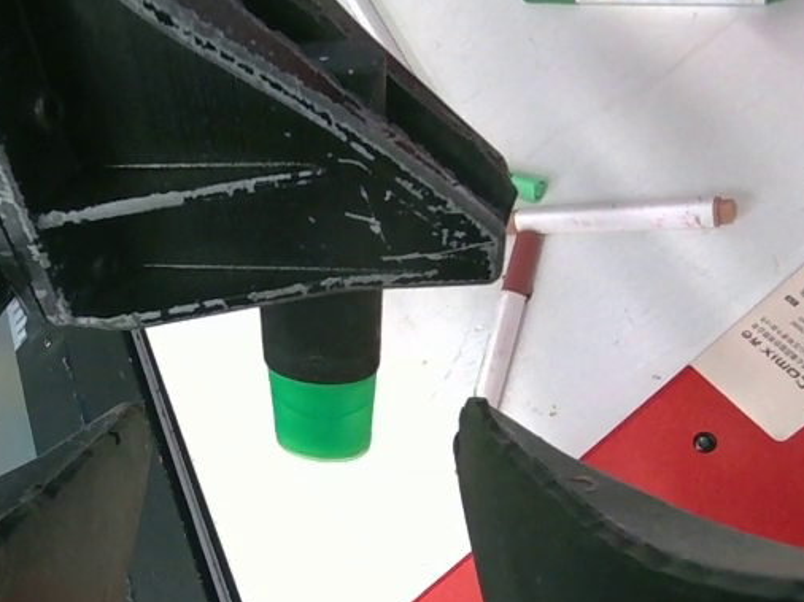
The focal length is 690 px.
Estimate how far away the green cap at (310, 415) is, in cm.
16.7
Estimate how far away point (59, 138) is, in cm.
11.6
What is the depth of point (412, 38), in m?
0.41
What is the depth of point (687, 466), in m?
0.26
